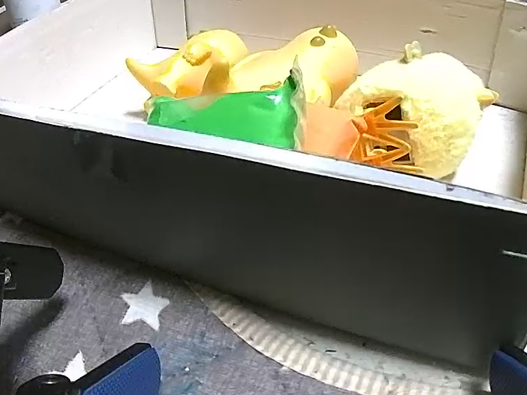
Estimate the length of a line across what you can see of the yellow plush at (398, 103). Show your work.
Real size: about 5.5 cm
Endpoints: (356, 80), (470, 144)
Size in the image = sqrt((470 - 356)^2 + (144 - 80)^2) = 131 px
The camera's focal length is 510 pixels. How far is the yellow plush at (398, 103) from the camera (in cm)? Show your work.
Distance from the camera = focal length * real size / size in the image = 510 * 5.5 / 131 = 21.4 cm
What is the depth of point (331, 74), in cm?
23.5
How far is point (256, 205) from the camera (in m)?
0.145
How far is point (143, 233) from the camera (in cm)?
17.9
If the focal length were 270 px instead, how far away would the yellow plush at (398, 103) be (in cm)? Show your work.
Distance from the camera = focal length * real size / size in the image = 270 * 5.5 / 131 = 11.3 cm
